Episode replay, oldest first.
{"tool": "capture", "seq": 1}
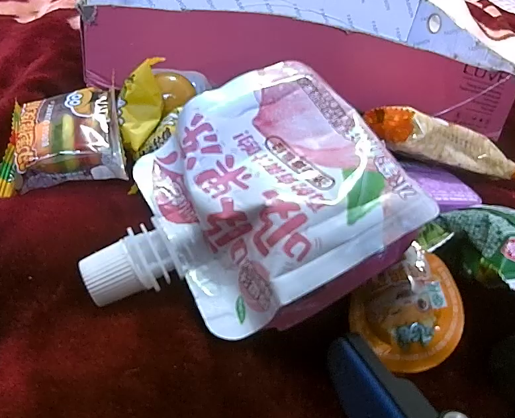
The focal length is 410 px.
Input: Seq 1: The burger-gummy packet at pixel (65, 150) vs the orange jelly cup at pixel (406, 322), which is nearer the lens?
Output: the orange jelly cup
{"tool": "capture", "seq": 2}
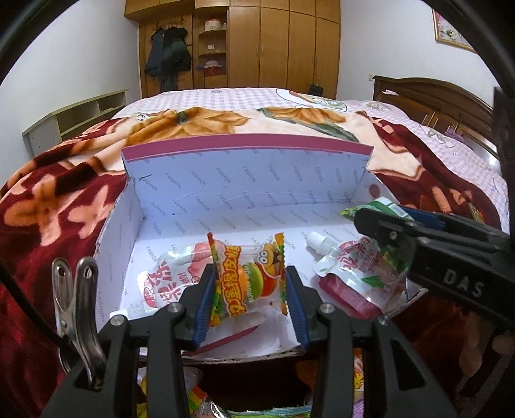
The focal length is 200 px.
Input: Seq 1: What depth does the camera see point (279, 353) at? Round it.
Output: approximately 11 centimetres
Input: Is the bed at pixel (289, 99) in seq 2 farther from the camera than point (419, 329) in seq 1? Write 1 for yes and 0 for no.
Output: 1
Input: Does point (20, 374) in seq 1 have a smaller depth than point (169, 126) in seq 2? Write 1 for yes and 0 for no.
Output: 1
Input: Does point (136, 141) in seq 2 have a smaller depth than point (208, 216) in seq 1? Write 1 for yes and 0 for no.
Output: 0
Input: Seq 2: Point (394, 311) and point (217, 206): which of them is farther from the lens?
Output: point (217, 206)
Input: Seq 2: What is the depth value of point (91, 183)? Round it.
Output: approximately 26 centimetres
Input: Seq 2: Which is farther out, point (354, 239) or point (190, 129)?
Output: point (190, 129)
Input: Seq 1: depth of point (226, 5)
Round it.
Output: approximately 32 centimetres
